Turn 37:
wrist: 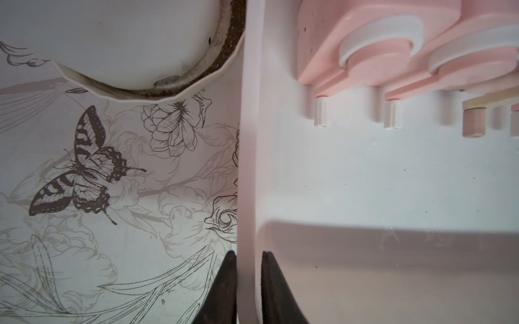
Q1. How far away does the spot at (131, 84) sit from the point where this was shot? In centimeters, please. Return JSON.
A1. {"answer_cm": 12.8}

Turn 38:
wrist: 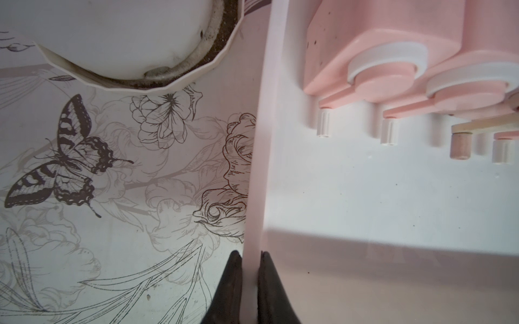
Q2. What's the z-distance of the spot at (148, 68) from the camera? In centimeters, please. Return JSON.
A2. {"answer_cm": 12.9}

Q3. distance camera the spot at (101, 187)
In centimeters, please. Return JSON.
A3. {"answer_cm": 13.9}

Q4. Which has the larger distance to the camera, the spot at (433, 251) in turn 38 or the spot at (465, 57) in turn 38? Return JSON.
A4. {"answer": "spot at (433, 251) in turn 38"}

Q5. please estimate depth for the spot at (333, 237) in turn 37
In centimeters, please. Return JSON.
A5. {"answer_cm": 14.2}

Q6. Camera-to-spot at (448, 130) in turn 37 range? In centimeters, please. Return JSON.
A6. {"answer_cm": 14.2}

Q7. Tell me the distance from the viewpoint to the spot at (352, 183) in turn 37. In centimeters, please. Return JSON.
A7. {"answer_cm": 14.2}

